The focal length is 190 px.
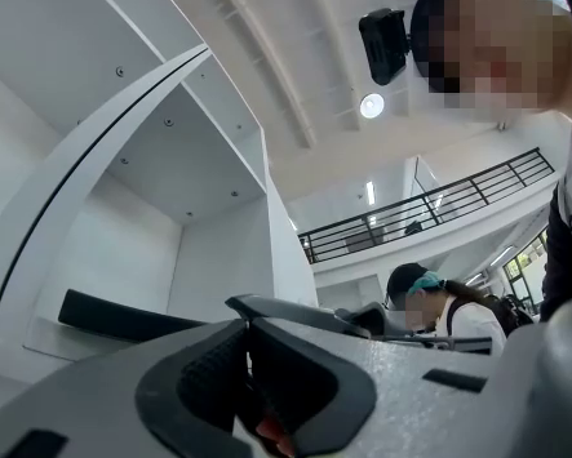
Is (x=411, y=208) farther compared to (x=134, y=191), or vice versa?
(x=411, y=208)

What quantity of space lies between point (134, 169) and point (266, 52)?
4815 millimetres

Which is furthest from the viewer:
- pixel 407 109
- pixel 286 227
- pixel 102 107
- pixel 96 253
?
pixel 407 109

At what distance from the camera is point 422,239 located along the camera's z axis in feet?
10.892

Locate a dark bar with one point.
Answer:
(125, 318)

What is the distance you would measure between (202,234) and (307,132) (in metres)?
5.561

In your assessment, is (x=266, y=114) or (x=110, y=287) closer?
(x=110, y=287)

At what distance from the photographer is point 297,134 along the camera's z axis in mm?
5280

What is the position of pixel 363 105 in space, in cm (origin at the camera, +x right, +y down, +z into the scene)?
(170.2, -253.6, 365.4)

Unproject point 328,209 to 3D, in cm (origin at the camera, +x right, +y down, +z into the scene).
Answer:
(132.8, -59.5, 611.4)

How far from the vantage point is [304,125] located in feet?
16.669

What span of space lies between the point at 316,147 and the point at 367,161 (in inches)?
58.19

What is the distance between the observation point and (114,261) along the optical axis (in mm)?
260

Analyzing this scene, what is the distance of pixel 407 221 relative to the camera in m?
4.334

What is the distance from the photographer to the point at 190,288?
34.9 centimetres

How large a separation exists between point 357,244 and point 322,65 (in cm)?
406.6

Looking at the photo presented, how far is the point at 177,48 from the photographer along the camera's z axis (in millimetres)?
344

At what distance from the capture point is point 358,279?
3.602 m
